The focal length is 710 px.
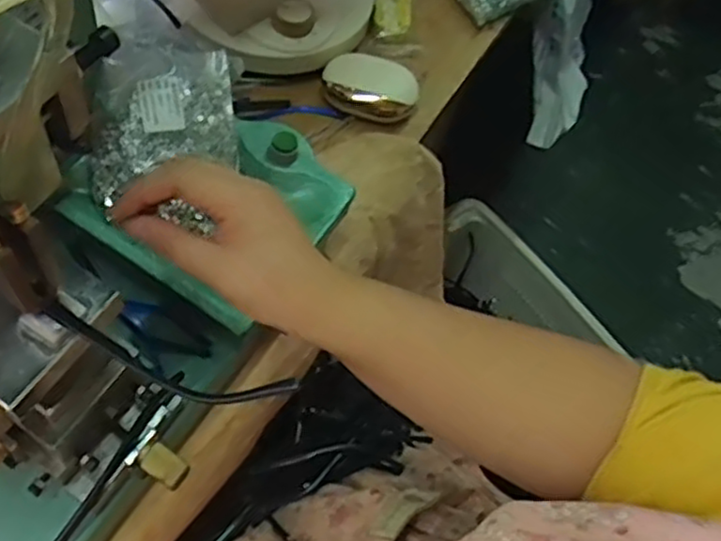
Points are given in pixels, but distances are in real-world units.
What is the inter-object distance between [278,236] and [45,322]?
0.118 m

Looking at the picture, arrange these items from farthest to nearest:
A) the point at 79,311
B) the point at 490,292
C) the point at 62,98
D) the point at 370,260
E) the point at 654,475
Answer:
the point at 490,292 → the point at 370,260 → the point at 654,475 → the point at 79,311 → the point at 62,98

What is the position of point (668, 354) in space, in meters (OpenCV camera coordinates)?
(0.583, 0.157, 1.490)

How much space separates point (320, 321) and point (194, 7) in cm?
39.0

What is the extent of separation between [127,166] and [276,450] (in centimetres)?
28.5

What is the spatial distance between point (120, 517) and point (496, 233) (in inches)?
34.36

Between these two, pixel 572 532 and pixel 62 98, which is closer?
pixel 62 98

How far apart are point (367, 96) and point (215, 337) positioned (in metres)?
0.278

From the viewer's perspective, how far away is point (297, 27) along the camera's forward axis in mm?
639

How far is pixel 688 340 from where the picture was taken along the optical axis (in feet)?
4.914

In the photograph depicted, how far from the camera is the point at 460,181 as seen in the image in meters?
1.536

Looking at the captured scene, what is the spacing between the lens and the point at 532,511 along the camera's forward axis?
0.362 metres

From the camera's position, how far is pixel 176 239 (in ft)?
1.154

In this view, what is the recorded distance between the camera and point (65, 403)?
0.367 m

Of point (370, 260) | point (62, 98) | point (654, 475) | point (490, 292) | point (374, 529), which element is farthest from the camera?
point (490, 292)

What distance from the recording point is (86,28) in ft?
1.466

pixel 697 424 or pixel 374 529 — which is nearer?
pixel 697 424

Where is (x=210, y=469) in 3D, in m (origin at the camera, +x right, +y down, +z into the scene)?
(-0.109, 0.143, 0.512)

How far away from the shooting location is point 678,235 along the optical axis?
1.694 m

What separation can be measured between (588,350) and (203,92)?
1.063 feet

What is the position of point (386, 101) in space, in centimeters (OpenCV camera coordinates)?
(2.1, -15.2, 64.0)

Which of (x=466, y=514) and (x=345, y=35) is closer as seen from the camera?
(x=466, y=514)

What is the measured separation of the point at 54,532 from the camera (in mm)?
400
